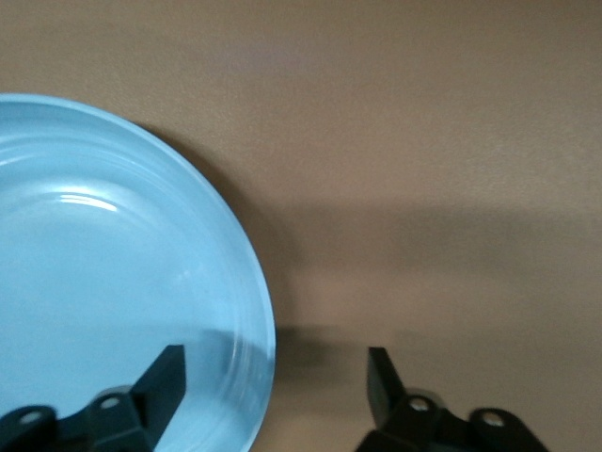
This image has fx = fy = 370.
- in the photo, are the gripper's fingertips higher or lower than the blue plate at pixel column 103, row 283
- In the photo, the gripper's fingertips appear lower than the blue plate at pixel column 103, row 283.
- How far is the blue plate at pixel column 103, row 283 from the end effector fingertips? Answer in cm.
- Something like 8.5 cm.
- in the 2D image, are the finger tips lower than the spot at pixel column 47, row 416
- No.
